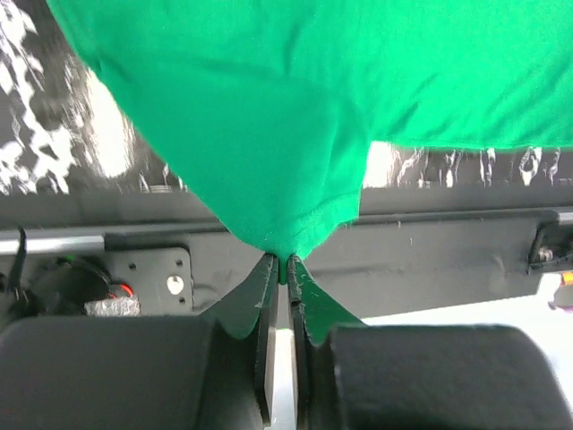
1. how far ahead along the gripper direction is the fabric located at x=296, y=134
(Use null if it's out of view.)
Roughly 15 centimetres
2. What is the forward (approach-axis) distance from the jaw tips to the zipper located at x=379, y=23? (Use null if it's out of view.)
null
